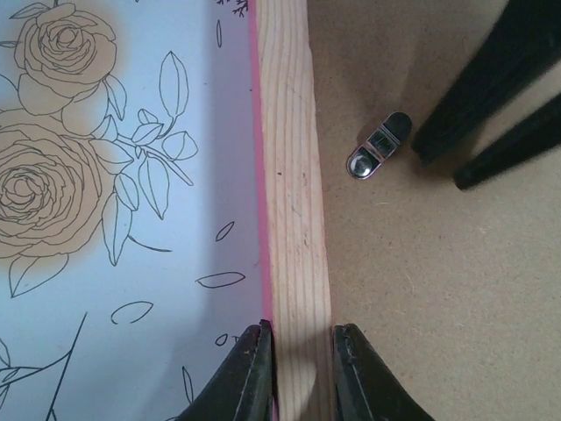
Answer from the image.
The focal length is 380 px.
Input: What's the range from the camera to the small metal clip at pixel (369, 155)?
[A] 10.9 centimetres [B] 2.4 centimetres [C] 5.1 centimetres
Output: A
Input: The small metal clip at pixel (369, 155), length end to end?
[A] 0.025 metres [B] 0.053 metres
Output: A
